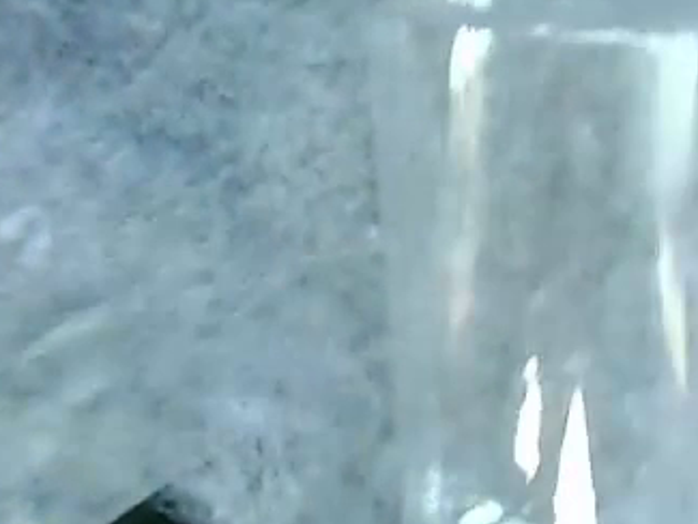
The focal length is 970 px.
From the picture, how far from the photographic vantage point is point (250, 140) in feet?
0.44

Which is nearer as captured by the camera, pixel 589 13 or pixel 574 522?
pixel 589 13

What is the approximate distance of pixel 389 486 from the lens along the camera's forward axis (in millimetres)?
157

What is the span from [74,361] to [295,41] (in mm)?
59

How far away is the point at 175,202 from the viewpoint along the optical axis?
138 millimetres

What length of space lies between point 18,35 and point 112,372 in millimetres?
51

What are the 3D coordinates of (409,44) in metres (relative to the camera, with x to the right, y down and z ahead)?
(0.008, -0.028, 0.130)

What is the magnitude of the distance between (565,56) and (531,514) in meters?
0.07

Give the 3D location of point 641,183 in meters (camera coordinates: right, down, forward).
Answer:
(0.040, -0.011, 0.138)

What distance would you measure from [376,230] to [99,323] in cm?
4.4

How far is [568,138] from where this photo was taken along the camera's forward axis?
0.14 meters

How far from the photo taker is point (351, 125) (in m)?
0.13

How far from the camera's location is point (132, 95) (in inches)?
5.19

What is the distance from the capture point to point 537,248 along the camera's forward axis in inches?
5.56

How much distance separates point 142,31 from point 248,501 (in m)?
0.08

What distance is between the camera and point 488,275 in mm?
143

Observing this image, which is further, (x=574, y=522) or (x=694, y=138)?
(x=574, y=522)

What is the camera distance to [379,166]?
136 millimetres

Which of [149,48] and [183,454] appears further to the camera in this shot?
[183,454]

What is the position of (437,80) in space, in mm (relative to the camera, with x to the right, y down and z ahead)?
(12, -24, 132)

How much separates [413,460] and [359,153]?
5.2cm
